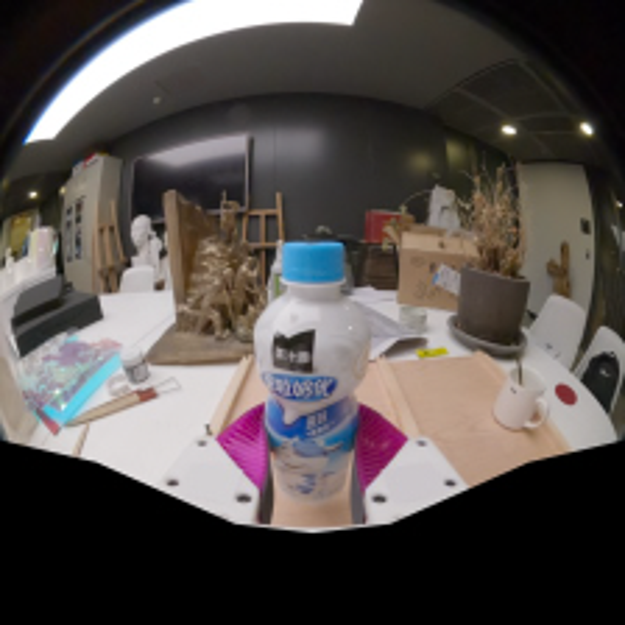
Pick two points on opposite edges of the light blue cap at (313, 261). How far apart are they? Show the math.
Real span ≈ 1.5 cm
Edges: (313, 244), (313, 283)
Span in pixels = 283 − 244 = 39 px
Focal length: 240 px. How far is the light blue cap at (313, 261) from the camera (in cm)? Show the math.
Distance from the camera = focal length × real span ÷ span in pixels = 240 × 1.5 ÷ 39 = 9.2 cm
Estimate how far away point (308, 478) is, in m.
0.117
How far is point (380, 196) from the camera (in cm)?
236.9
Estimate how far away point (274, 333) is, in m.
0.094
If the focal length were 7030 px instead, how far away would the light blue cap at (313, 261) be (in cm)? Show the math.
Distance from the camera = focal length × real span ÷ span in pixels = 7030 × 1.5 ÷ 39 = 270.4 cm
